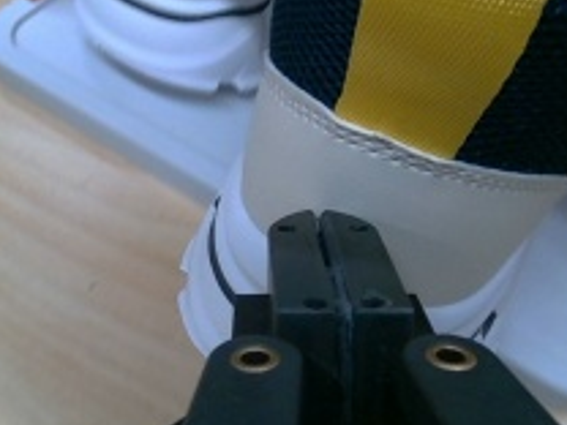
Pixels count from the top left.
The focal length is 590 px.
Q1. What distance separates the surface at 145,265 from the camera? Report lengths in centimeters. Return JSON.
A1. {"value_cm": 17.7}

Q2. Report the depth value at the surface at 134,44. Report lengths in centimeters. Return JSON.
A2. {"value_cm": 19.1}

Q3. From the camera's point of view, is the surface at 497,36 or the surface at 492,333 farther away? Return JSON.
A3. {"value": "surface at 492,333"}

Q4. which is nearer, the surface at 303,23 or the surface at 96,254
Return JSON.
A4. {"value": "surface at 303,23"}

Q5. Distance, the surface at 121,322 to the surface at 145,265? Report lengths in centimeters. Return JSON.
A5. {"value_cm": 1.9}

